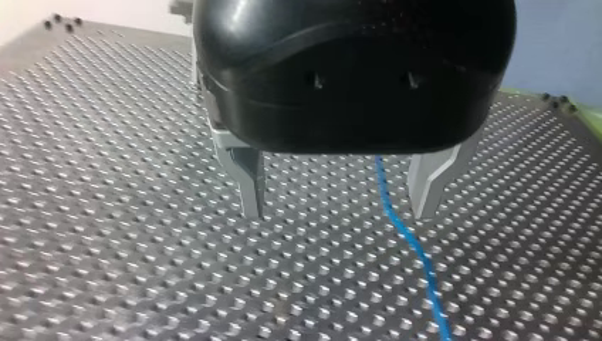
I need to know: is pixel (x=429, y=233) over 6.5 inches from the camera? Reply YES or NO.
YES.
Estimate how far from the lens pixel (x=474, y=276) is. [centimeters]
35.7 centimeters.
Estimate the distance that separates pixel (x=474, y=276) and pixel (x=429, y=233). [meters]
0.056 meters.
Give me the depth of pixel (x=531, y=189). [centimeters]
47.4 centimeters.
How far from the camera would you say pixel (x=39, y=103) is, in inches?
18.2 inches.
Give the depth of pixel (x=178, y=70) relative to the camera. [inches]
22.6 inches.
